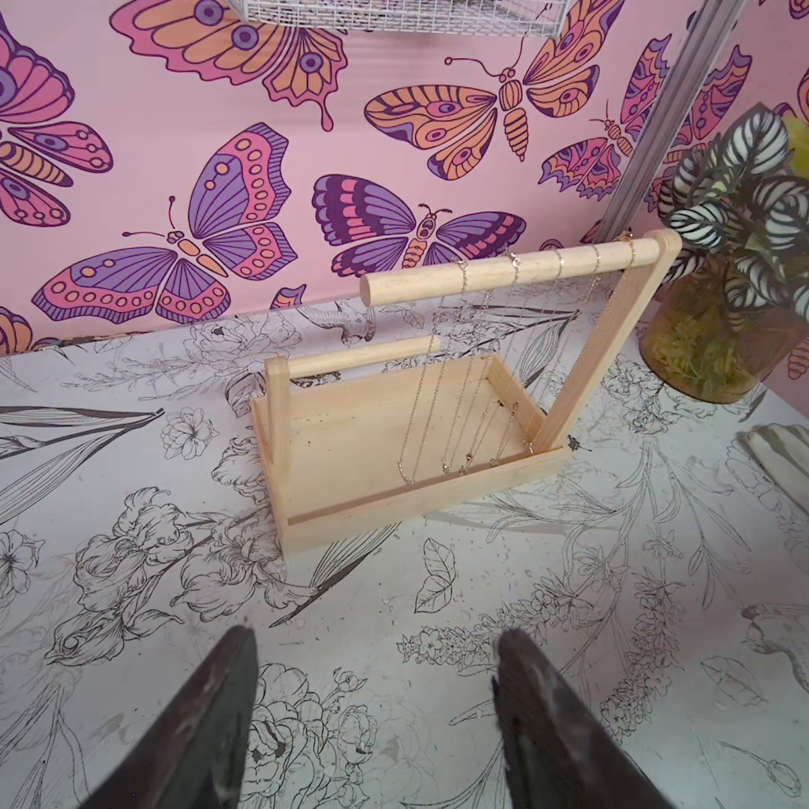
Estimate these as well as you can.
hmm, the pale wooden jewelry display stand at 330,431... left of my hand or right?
left

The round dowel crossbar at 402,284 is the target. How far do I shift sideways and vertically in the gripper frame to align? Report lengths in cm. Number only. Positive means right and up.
[1.3, 2.5]

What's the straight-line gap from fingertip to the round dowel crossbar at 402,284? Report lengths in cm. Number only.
19.5

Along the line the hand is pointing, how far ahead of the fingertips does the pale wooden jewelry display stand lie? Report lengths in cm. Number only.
36.2

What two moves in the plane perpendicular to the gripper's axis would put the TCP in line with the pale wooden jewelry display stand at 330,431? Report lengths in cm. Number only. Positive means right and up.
[-5.3, -16.7]

